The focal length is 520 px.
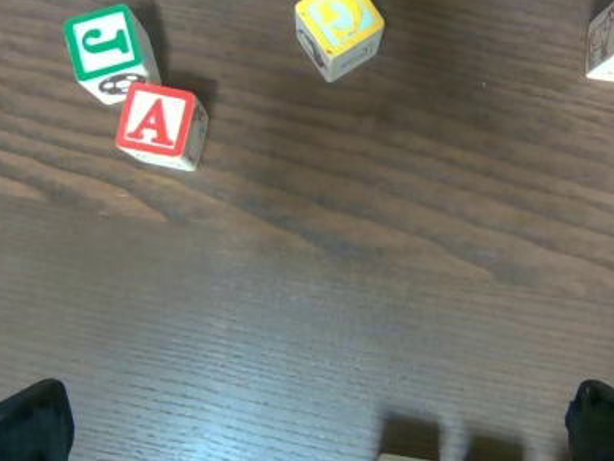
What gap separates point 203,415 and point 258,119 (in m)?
0.146

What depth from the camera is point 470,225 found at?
0.249 metres

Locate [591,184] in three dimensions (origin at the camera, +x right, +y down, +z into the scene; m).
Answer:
(0.140, -0.023, 0.249)

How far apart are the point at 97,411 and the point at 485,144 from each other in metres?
0.228

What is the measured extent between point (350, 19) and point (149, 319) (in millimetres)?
167

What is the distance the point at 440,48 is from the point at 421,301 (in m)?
0.127

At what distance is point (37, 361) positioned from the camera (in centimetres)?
24.9

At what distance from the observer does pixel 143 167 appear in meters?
0.255

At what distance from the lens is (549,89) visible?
253mm

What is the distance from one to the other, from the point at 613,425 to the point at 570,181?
199mm

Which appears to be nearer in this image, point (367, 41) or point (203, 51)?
point (367, 41)

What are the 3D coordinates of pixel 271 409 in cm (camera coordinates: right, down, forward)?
(-1.7, 8.5, 24.4)

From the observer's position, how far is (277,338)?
24.7 centimetres

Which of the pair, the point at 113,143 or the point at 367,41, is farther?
the point at 113,143

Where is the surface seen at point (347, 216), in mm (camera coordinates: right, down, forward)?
(20, -7, 251)

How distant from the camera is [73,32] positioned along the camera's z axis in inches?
8.99

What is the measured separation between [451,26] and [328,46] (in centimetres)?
7.4

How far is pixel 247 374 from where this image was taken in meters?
0.246

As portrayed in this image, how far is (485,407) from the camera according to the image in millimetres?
242

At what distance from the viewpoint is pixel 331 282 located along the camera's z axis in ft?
0.815
